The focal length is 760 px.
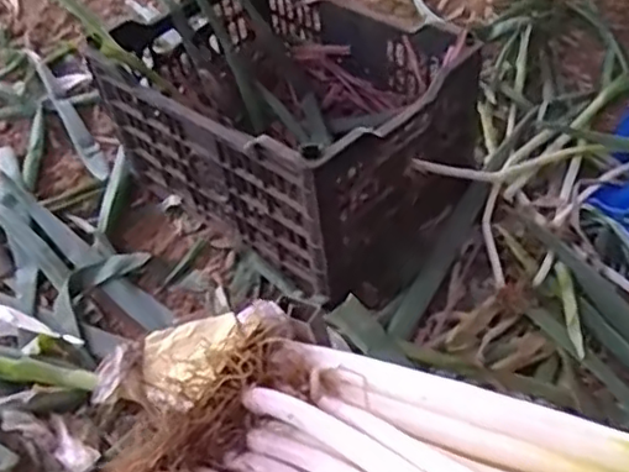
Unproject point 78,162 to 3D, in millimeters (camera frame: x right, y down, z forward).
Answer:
(-385, -121, 1267)

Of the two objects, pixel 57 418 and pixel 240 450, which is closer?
pixel 240 450

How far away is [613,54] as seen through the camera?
1335 millimetres

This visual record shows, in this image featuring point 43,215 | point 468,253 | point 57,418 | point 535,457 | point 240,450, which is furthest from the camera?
point 43,215

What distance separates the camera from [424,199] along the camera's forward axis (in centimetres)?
110.1

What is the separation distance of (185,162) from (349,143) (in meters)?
0.307

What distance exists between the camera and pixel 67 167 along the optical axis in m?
1.266

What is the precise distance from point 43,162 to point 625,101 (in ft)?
3.162

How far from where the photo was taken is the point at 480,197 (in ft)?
3.634

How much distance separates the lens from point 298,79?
1212 millimetres

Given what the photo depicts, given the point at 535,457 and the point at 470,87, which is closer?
the point at 535,457

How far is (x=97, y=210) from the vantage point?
1.193 m

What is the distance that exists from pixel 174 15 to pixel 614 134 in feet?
2.336

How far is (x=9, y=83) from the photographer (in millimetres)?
1389

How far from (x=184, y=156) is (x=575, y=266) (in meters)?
0.554

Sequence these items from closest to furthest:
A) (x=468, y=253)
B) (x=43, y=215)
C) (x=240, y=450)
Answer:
(x=240, y=450) → (x=468, y=253) → (x=43, y=215)

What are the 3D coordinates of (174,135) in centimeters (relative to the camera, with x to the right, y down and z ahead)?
(-18.7, -13.6, 103.3)

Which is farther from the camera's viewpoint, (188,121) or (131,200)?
(131,200)

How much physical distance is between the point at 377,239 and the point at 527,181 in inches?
10.29

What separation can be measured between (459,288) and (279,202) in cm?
26.5

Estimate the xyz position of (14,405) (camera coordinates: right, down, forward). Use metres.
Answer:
(-0.359, 0.203, 0.942)

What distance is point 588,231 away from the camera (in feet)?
3.389

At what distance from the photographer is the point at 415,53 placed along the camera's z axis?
1077 millimetres
